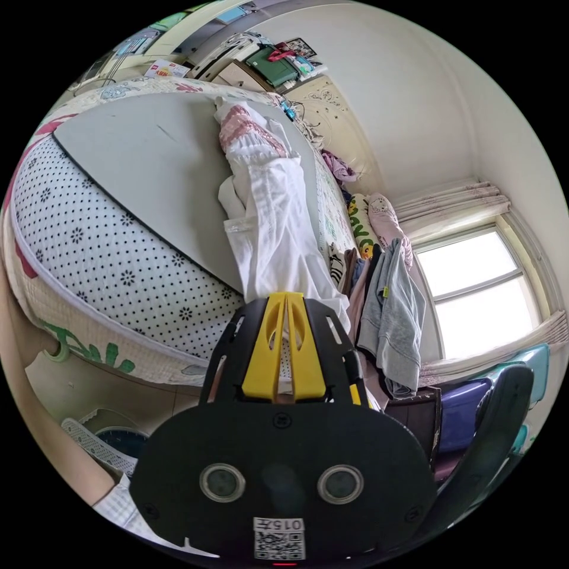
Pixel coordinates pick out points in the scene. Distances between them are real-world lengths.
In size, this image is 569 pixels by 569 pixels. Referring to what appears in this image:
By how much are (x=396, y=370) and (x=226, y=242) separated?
1.400 ft

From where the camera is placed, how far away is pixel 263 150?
194 millimetres

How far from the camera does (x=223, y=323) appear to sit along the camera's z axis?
15.8 centimetres

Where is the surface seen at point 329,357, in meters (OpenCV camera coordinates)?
(0.020, 0.032, 0.074)

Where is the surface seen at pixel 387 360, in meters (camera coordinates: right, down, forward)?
(0.226, 0.158, 0.311)

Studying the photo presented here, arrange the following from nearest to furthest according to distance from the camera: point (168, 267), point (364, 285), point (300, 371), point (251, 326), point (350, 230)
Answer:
1. point (300, 371)
2. point (251, 326)
3. point (168, 267)
4. point (364, 285)
5. point (350, 230)

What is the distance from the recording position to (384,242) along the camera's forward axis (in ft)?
3.887

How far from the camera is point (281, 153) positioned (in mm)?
242

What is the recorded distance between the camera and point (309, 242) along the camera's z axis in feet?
1.105

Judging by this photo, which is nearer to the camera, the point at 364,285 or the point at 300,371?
the point at 300,371

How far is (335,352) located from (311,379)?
0.019 m

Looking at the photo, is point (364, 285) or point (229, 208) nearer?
point (229, 208)

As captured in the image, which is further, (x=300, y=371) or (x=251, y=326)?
(x=251, y=326)

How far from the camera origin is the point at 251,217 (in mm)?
151

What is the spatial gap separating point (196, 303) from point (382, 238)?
1457 mm

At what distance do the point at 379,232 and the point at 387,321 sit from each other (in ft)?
3.982

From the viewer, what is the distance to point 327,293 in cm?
26.7

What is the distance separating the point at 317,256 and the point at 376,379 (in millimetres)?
333

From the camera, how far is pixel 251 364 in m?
0.070

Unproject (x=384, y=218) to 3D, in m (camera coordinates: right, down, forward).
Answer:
(0.886, -0.640, 1.265)

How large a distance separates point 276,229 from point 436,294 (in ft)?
6.943

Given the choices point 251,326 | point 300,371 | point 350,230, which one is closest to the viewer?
point 300,371

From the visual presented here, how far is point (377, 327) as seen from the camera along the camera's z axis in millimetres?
346
